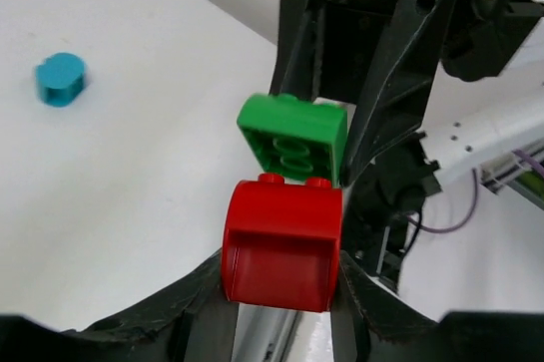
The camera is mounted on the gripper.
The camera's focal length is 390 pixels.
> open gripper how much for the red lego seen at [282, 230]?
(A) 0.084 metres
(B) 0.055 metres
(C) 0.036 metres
(C) 0.036 metres
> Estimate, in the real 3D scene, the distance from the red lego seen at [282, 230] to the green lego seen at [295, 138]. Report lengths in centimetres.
2.9 centimetres
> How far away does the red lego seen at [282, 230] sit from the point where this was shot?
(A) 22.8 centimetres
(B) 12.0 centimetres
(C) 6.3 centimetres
(B) 12.0 centimetres
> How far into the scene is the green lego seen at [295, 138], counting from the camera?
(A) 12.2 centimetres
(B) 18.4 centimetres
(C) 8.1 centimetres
(A) 12.2 centimetres
